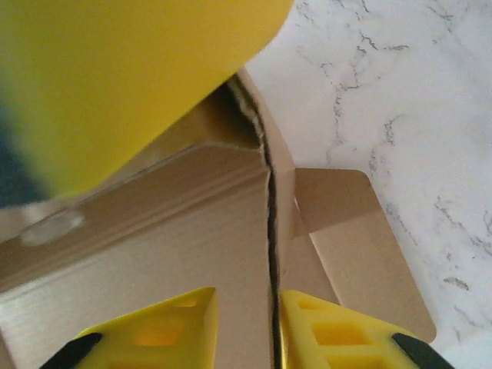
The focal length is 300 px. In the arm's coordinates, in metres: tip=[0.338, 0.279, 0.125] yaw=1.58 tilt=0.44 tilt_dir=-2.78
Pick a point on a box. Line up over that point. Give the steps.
Box: at (202, 211)
Spot straight below the gripper: (274, 239)
Gap right in the image ≈ -0.049 m
Gap up in the image ≈ 0.017 m
Image right, in the arm's axes = (cos(yaw), sin(yaw)) = (cos(1.58), sin(1.58)) = (-0.009, 1.000)
Image up, in the arm's axes = (-sin(yaw), cos(yaw)) = (-1.000, -0.009)
Move = gap right * image right + gap up * image up = -0.049 * (-0.009, 1.000) + 0.017 * (-1.000, -0.009) = (-0.017, -0.049) m
Target = tip + move = (0.338, 0.279) + (-0.017, -0.049) = (0.321, 0.230) m
Distance to move = sqrt((-0.017)^2 + (-0.049)^2) = 0.052 m
Lined up before the move (within 0.02 m)? 0.052 >= 0.02, so no
